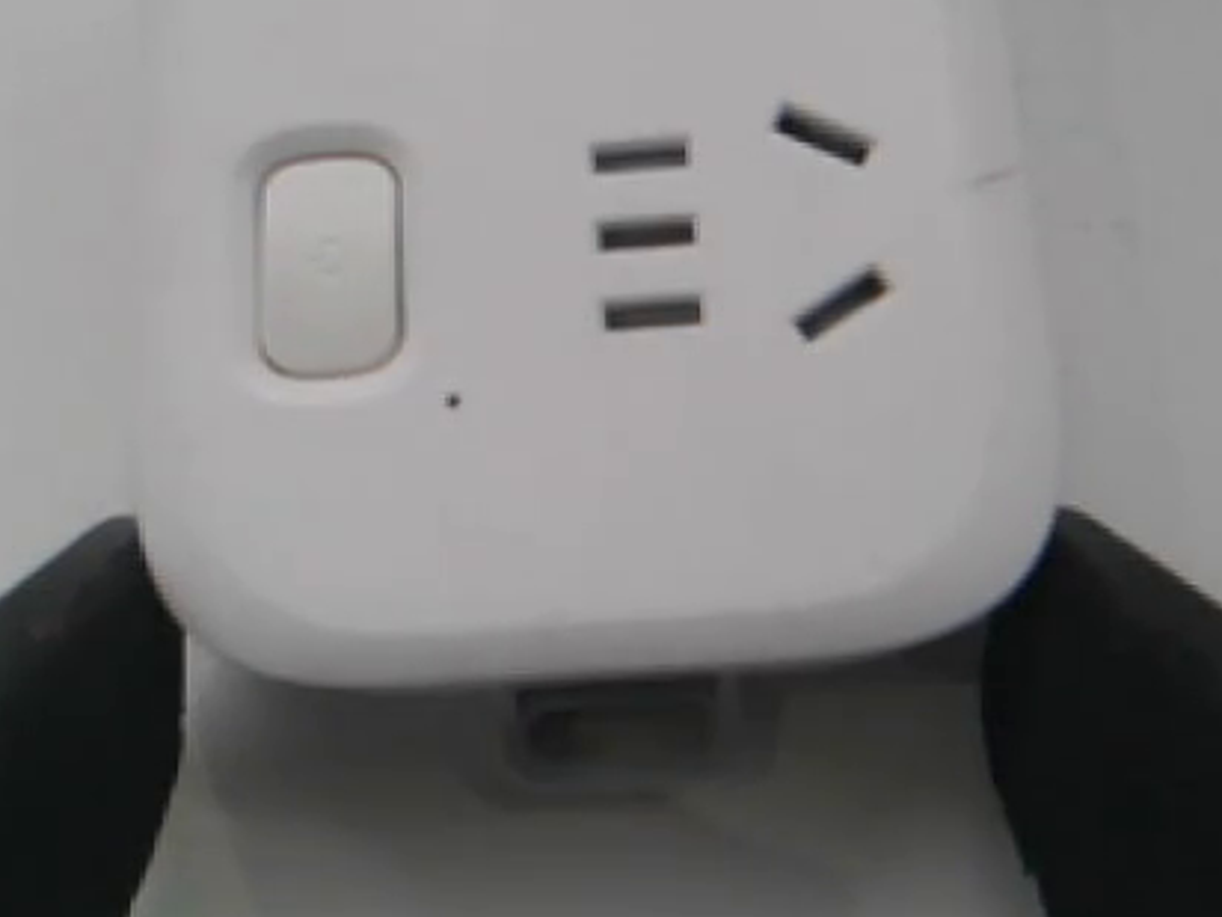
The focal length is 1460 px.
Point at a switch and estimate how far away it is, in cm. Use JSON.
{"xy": [327, 209], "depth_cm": 10.3}
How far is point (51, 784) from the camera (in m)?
0.093
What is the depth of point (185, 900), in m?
0.128
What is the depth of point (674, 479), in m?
0.097
